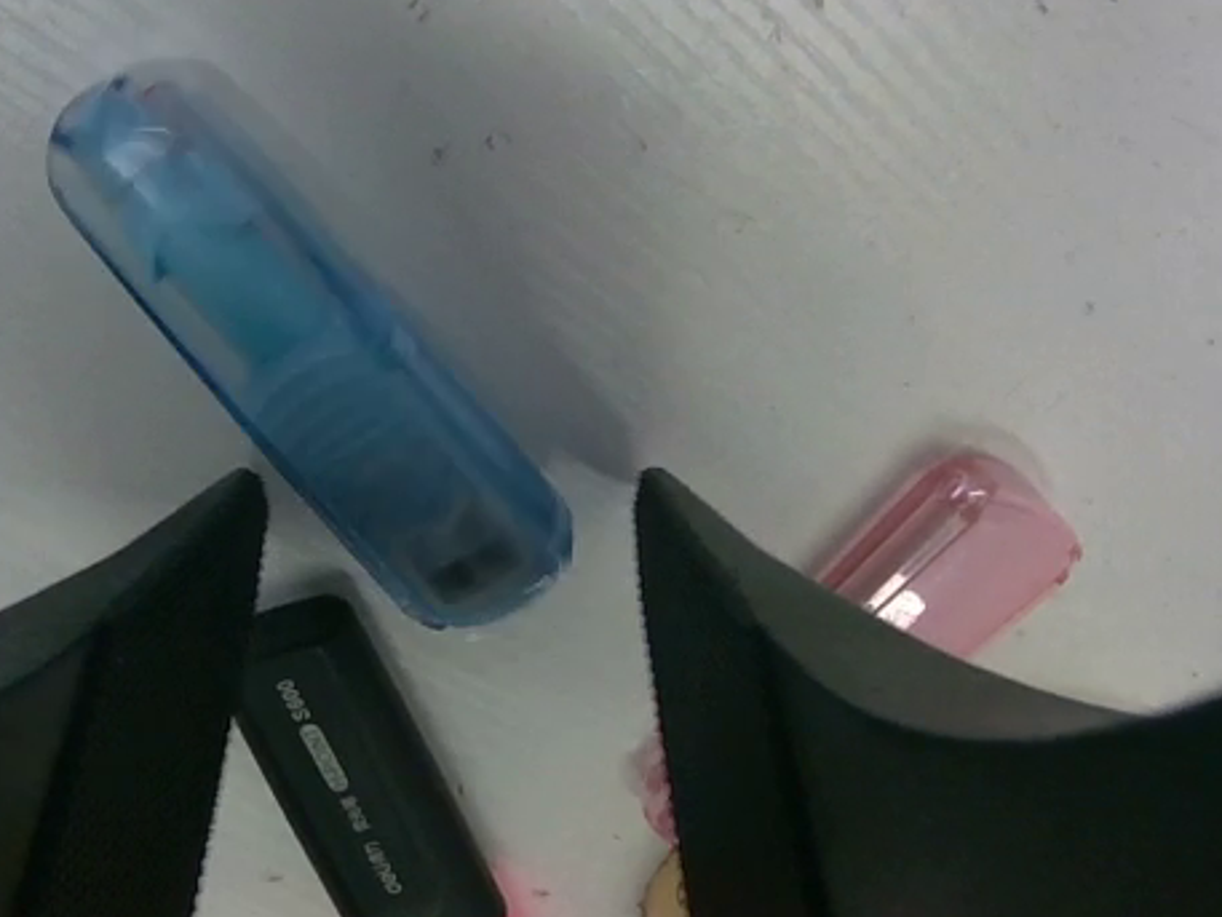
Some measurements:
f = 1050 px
Q: How distant is the pastel pink highlighter seen at 950,541 from the pastel blue highlighter seen at 303,370? I need it in centimetres. Return JSON.
A: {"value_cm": 9.5}
Q: Longest side of the pastel blue highlighter seen at 303,370 — how long? I need it in centimetres. Return JSON.
A: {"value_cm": 8.7}
Q: Judging by the image, how wide do you think the pastel blue highlighter seen at 303,370 is? I need it in centimetres. Return JSON.
A: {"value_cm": 2.5}
